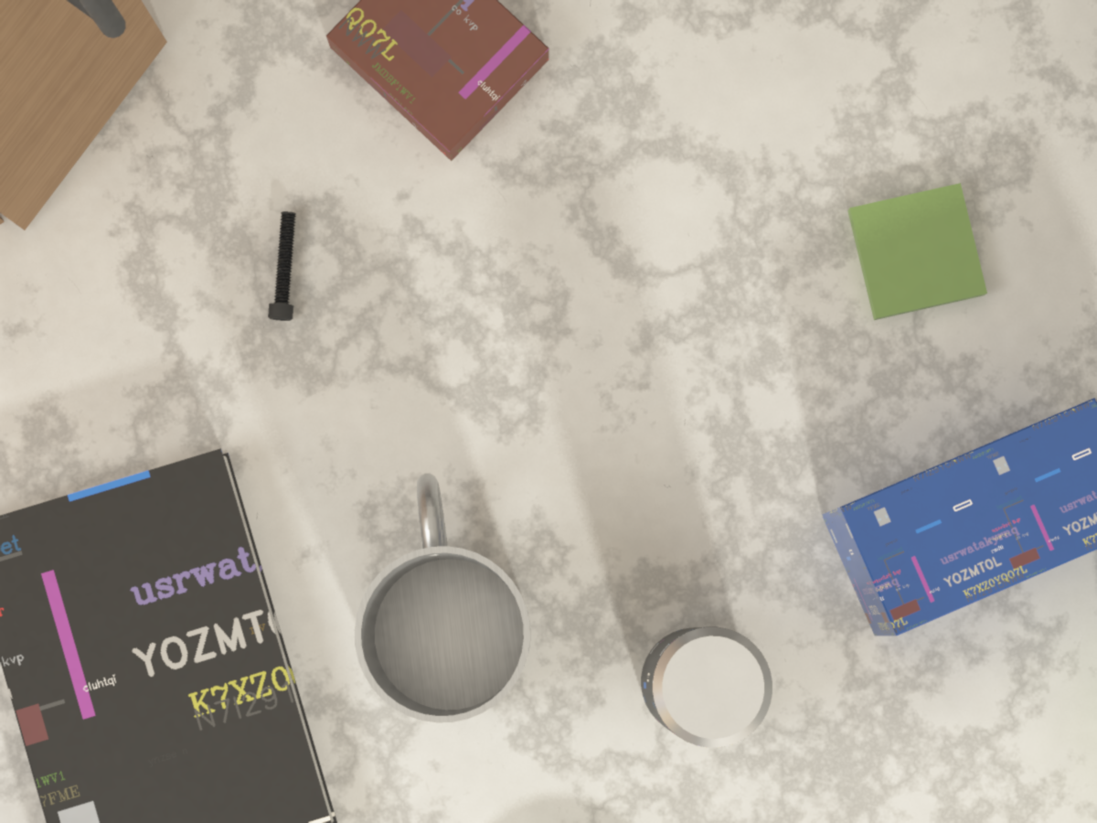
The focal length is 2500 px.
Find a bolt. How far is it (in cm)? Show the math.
Location: (283, 271)
Edges: (280, 320), (283, 211)
Apparent size = √((283 - 280)² + (320 - 211)²) = 109 px
Actual size ≈ 5.5 cm
Distance = focal length · actual size / apparent size = 2500 · 5.5 / 109 = 126.1 cm
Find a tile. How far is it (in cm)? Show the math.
Location: (917, 251)
Edges: (860, 265), (973, 238)
Apparent size = √((973 - 860)² + (265 - 238)²) = 116 px
Actual size ≈ 5.8 cm
Distance = focal length · actual size / apparent size = 2500 · 5.8 / 116 = 125.0 cm
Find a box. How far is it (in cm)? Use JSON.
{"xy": [441, 61], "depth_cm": 123.0}
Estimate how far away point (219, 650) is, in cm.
120.3
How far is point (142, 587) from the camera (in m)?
1.205
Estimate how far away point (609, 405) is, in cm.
124.3
